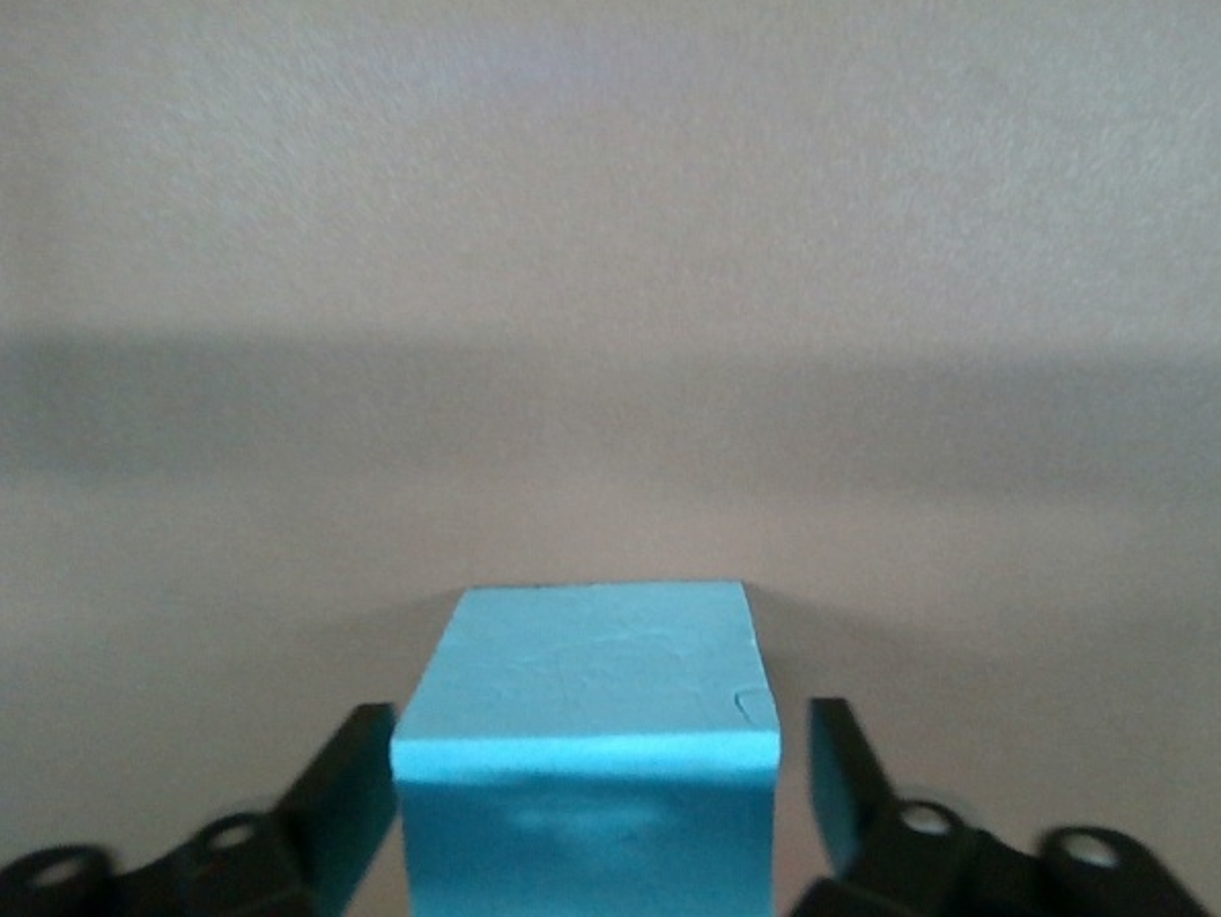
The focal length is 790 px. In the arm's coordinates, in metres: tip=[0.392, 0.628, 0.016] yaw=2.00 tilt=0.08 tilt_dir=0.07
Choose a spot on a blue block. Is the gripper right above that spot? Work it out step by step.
Blue block: at (587, 754)
Where the gripper would land: (606, 717)
Offset right in the image ~ 0.001 m
Offset up in the image ~ 0.017 m, after correcting for the viewing angle (in raw pixels, the point is below the landing spot)
Image right, in the arm's axes = (cos(yaw), sin(yaw)) = (cos(2.00), sin(2.00)) = (-0.416, 0.909)
Image up, in the arm's axes = (-sin(yaw), cos(yaw)) = (-0.909, -0.416)
Move = offset right * image right + offset up * image up = 0.001 * (-0.416, 0.909) + 0.017 * (-0.909, -0.416) = (-0.016, -0.006) m
New position = tip + move = (0.392, 0.628) + (-0.016, -0.006) = (0.376, 0.622) m
Distance to move = sqrt((-0.016)**2 + (-0.006)**2) = 0.017 m
Lined up (within 0.02 m)? 0.017 < 0.02, so yes
